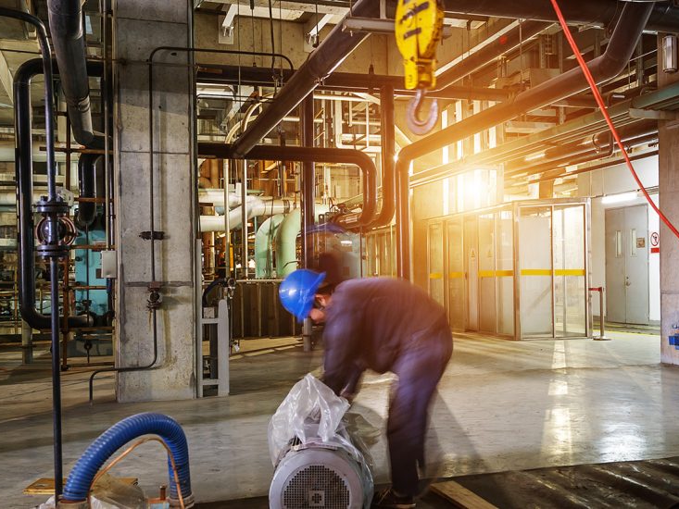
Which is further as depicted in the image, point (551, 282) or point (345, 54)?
point (551, 282)

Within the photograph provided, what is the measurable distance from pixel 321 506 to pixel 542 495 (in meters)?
1.48

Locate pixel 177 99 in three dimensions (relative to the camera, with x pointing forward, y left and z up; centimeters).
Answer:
(809, 169, 163)

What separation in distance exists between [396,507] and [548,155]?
10.4 m

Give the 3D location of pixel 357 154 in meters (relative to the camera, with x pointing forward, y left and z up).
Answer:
(11.44, -0.28, 1.54)

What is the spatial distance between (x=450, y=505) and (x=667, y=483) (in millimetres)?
1322

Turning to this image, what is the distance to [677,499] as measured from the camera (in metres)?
3.85

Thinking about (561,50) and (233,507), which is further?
(561,50)

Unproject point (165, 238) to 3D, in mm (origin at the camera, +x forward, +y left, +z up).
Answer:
(7990, 1785, 168)

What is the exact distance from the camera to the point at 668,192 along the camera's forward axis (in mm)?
9614

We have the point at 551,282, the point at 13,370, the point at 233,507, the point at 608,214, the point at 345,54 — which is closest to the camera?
the point at 233,507

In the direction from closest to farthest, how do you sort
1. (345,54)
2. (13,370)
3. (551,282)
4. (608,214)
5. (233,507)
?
1. (233,507)
2. (345,54)
3. (13,370)
4. (551,282)
5. (608,214)

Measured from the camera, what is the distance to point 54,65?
912cm

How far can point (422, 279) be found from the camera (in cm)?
1765

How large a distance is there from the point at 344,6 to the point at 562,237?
6.13m

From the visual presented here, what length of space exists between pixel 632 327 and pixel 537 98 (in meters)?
9.90

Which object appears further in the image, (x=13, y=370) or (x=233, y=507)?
(x=13, y=370)

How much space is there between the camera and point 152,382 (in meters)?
7.97

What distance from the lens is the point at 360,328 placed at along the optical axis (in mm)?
3959

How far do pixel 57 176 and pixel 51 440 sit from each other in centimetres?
1391

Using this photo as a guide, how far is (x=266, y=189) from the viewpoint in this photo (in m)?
23.2

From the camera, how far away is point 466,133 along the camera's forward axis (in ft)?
34.2

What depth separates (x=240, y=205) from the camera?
17385 millimetres
